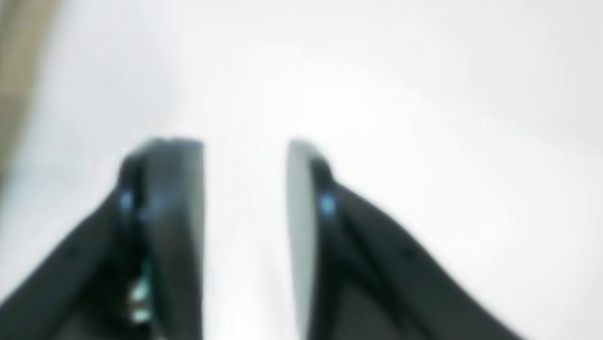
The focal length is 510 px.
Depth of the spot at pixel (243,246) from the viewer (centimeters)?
15.6 cm

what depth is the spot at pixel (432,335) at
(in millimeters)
65 mm

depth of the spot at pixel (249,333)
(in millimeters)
157 mm

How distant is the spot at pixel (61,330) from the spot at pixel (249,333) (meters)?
0.100 m

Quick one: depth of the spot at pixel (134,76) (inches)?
5.6 in

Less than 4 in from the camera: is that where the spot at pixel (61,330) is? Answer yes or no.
yes

